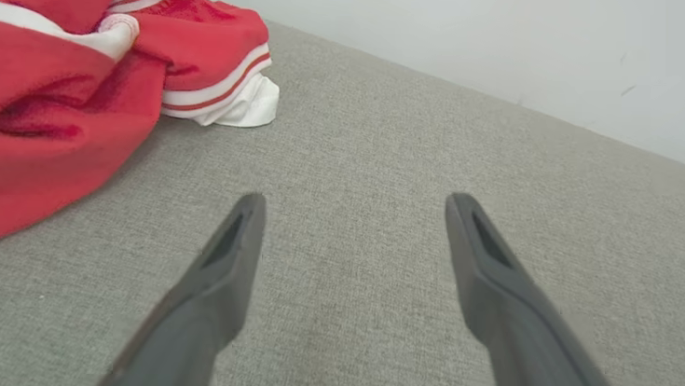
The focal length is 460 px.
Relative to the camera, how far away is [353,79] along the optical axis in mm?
347

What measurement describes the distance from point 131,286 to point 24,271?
0.041 m

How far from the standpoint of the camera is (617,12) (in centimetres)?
49.4

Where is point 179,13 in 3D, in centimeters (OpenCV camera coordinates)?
(-9.3, -10.2, 25.3)

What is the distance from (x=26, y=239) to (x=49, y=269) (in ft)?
0.062

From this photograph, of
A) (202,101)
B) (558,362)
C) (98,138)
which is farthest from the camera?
(202,101)

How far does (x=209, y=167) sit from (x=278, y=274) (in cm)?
7.2

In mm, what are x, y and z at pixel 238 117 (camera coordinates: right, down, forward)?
(-60, -44, 261)

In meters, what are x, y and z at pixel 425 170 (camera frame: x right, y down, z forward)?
(0.051, -0.014, 0.279)

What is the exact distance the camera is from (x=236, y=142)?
25.4 centimetres

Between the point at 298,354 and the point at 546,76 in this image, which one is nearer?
the point at 298,354

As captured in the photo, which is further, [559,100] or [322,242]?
[559,100]

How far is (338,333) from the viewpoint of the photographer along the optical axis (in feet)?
0.636

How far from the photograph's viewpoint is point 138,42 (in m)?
0.217

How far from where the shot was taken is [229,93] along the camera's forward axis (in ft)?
0.787

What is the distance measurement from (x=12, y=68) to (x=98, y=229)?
0.073 m

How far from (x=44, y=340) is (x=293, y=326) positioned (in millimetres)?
90

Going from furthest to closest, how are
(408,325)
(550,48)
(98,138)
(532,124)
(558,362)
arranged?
(550,48), (532,124), (408,325), (98,138), (558,362)

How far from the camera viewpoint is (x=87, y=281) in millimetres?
183

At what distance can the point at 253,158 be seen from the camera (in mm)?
248

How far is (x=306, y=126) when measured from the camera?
0.281 m

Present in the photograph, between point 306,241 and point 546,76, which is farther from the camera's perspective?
point 546,76

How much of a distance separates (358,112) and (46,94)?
0.185 meters
